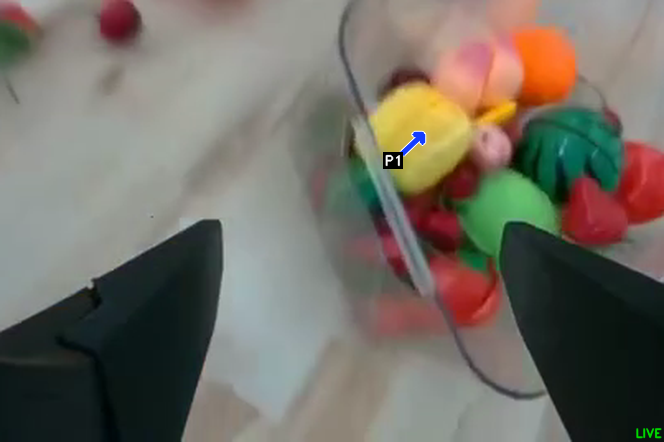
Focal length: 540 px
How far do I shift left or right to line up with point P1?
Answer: Looks like 4.0 cm right.
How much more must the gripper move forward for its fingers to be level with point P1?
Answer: Point P1 is 14.3 cm ahead.
